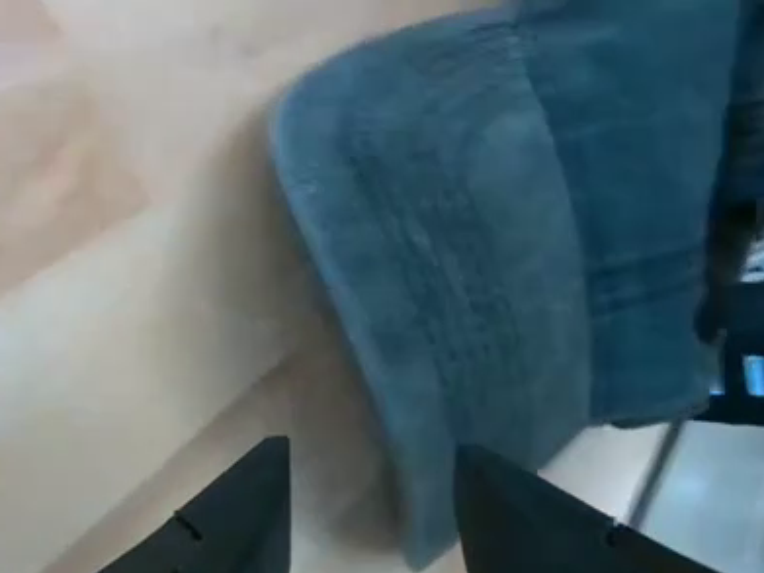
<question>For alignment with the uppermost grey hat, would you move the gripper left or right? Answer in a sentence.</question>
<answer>To bring the tool in line with the uppermost grey hat, nudge it right.</answer>
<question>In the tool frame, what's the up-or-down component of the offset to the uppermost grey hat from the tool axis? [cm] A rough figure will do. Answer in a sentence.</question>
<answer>The vertical component of the uppermost grey hat's offset from the gripper axis, in the wrist image, is 5 cm up.</answer>
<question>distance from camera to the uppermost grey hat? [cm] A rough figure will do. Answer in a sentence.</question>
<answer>In this image, the depth of the uppermost grey hat is roughly 15 cm.</answer>
